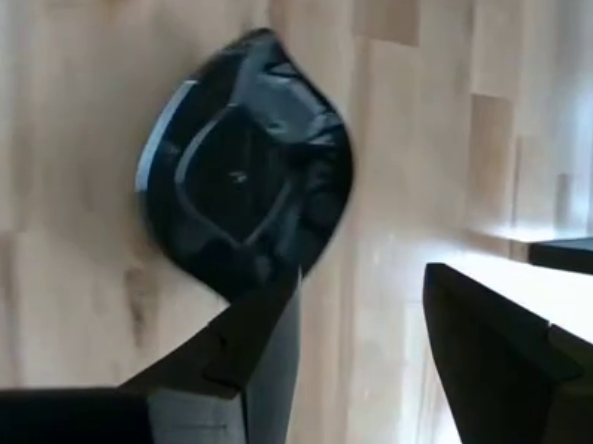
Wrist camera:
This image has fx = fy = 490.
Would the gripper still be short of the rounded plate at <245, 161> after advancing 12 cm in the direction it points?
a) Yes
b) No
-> b
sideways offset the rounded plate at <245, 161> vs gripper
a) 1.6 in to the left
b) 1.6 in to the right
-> a
